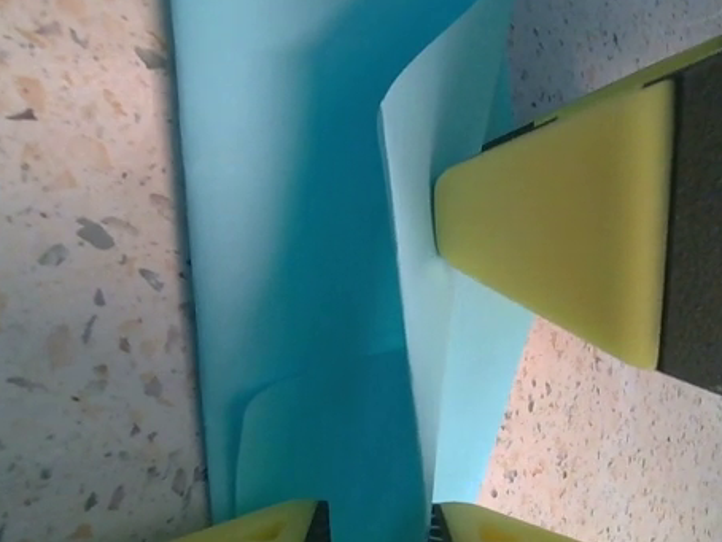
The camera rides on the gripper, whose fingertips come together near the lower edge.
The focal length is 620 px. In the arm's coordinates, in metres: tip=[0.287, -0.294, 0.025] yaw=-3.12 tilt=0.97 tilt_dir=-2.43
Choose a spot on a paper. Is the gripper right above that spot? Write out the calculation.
Paper: at (291, 161)
Going straight down, the gripper lands at: (326, 516)
Offset right in the image ≈ -0.008 m
Offset up in the image ≈ 0.057 m
Image right, in the arm's axes = (cos(yaw), sin(yaw)) = (cos(-3.12), sin(-3.12)) = (-1.000, -0.022)
Image up, in the arm's axes = (-sin(yaw), cos(yaw)) = (0.022, -1.000)
Move = offset right · image right + offset up · image up = -0.008 · (-1.000, -0.022) + 0.057 · (0.022, -1.000) = (0.009, -0.057) m
New position = tip + move = (0.287, -0.294) + (0.009, -0.057) = (0.296, -0.351) m
Length of the move = √(0.009² + (-0.057)²) = 0.058 m
Lined up (within 0.02 m)? 0.058 ≥ 0.02, so no
